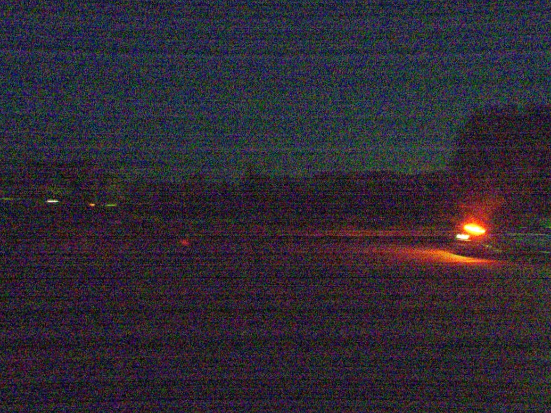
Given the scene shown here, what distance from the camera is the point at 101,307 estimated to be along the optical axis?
8.98 m

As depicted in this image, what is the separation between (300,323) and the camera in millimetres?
7695

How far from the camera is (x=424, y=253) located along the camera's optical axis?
70.4 feet

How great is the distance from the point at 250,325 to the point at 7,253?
1702cm

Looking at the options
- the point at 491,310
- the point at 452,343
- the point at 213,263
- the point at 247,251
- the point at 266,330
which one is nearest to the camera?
the point at 452,343

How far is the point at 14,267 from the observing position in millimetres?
15115

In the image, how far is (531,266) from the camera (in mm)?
16015

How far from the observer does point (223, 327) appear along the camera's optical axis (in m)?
7.32

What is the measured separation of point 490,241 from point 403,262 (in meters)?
4.44

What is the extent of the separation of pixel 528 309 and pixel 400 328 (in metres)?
3.34

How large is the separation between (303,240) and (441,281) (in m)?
12.9

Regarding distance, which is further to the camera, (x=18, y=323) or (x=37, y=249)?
(x=37, y=249)

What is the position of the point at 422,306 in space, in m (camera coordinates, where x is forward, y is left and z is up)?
(9.44, -2.69, -1.77)

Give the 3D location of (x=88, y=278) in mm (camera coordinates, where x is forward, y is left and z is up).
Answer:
(13804, 4890, -1822)

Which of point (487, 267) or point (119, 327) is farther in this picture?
point (487, 267)

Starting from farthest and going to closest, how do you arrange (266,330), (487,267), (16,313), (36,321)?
(487,267) > (16,313) > (36,321) > (266,330)

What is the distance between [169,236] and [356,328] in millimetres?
20321

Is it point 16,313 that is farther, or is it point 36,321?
point 16,313

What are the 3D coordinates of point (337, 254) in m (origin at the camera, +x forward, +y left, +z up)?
(20.78, -2.46, -1.85)

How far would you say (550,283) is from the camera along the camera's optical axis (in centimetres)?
1397

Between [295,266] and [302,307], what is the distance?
6339mm

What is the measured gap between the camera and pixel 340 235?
2693 cm

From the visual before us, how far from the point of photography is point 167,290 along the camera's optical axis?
1177 cm
